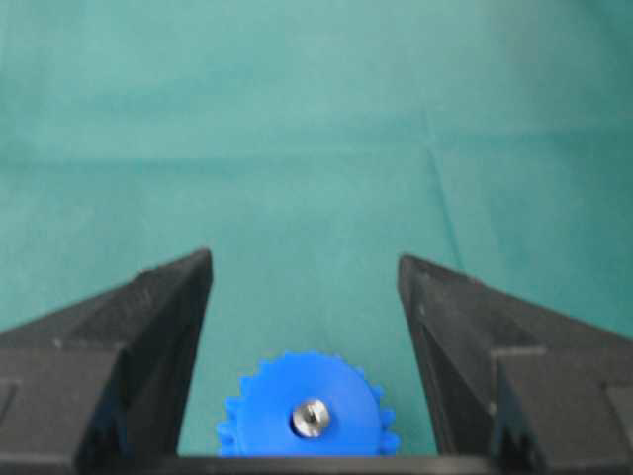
A grasp on the shaft at (x=311, y=417) requires a jaw opening of about 1.3 centimeters.
The shaft at (x=311, y=417) appears at a camera distance of 21.4 centimeters.
